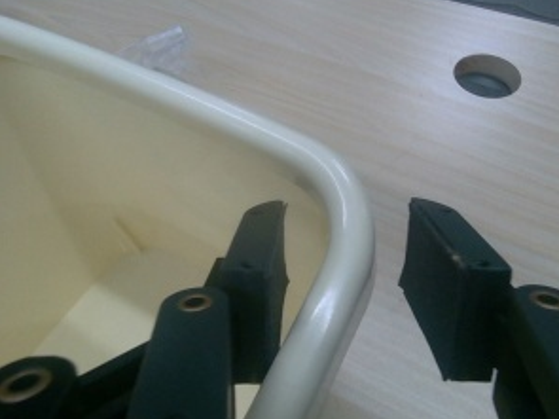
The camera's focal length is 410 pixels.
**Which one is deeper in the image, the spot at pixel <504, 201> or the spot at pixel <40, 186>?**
the spot at pixel <504, 201>

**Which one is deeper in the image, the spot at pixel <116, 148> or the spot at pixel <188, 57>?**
the spot at pixel <188, 57>

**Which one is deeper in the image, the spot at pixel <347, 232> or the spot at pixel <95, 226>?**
the spot at pixel <95, 226>

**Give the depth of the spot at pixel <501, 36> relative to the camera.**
32.5 centimetres

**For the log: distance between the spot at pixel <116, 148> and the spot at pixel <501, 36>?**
31.6 centimetres

